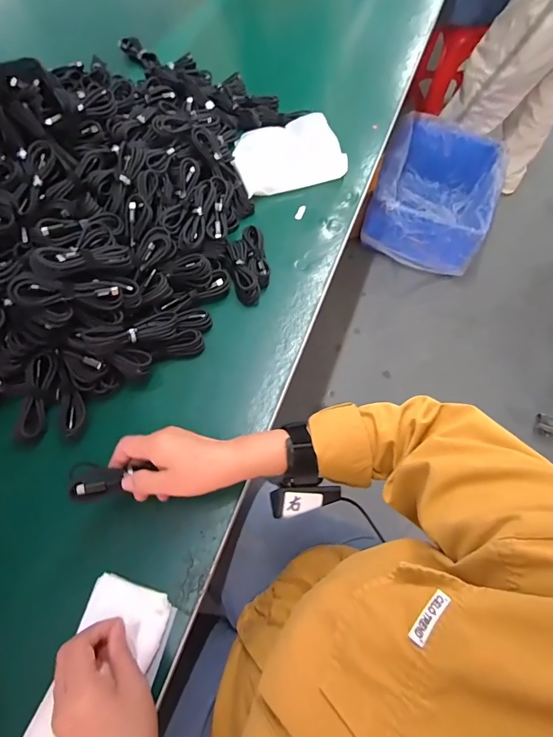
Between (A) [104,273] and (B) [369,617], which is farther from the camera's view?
(A) [104,273]

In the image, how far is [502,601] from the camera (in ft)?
0.66

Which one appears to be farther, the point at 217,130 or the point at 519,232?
the point at 519,232

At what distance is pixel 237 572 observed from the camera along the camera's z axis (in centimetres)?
49.1

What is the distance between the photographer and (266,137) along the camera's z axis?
0.65 metres

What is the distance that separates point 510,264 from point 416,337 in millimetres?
529

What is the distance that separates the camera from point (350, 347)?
138.3 centimetres

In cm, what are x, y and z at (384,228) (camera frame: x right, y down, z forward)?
(40.7, -52.7, 144.2)

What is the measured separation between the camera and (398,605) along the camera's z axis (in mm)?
233

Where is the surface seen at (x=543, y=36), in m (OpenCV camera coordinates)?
(0.835, -1.040, 1.199)

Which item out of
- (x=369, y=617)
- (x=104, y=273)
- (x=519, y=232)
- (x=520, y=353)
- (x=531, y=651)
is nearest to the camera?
(x=531, y=651)

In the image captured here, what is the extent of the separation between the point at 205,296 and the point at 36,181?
0.26 metres

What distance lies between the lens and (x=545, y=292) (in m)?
1.49

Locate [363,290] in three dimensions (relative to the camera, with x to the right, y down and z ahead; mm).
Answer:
(335, -301, 1473)

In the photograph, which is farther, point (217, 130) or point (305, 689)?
point (217, 130)

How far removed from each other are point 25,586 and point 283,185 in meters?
0.65

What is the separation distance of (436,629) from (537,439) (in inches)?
51.38

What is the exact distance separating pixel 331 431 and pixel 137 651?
0.907ft

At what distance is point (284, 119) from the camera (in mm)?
693

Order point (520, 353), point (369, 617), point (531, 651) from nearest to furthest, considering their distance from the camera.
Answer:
point (531, 651) → point (369, 617) → point (520, 353)

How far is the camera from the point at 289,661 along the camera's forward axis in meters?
0.27

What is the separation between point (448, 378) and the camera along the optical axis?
1353 mm

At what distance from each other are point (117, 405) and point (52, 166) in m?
0.33
